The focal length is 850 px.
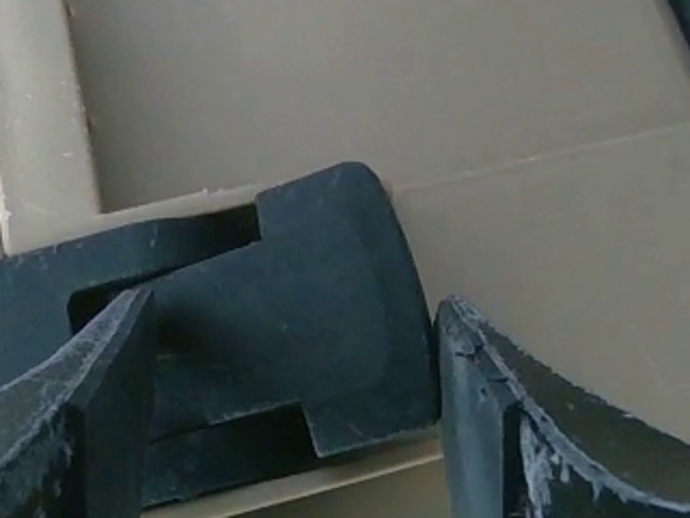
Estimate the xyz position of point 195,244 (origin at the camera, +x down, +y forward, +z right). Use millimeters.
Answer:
(-3, 156, -28)

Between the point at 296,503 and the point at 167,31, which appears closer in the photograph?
the point at 296,503

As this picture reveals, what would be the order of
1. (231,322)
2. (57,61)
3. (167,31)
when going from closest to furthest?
(231,322) < (57,61) < (167,31)

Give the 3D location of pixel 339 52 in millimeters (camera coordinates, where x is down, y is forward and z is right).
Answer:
(-50, 202, -1)

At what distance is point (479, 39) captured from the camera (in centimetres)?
20.9

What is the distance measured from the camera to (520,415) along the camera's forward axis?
9.6cm

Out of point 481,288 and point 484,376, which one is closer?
point 484,376

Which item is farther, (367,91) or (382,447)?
(367,91)

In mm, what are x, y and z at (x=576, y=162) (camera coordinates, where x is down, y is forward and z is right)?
(-22, 194, 53)

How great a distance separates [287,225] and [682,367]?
93 millimetres

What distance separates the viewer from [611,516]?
6.9cm

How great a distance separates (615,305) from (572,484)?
0.115 meters

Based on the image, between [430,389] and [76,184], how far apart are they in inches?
3.12

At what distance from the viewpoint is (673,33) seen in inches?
8.66

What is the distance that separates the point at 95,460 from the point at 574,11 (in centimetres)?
16.8

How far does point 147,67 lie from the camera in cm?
19.4

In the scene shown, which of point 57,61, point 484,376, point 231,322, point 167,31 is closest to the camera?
point 484,376

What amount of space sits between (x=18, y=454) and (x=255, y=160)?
120mm

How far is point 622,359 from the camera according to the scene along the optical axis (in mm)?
183

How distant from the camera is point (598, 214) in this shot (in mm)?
191

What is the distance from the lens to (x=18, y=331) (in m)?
0.151

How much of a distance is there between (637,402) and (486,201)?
52 mm

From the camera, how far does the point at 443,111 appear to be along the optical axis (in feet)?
0.662
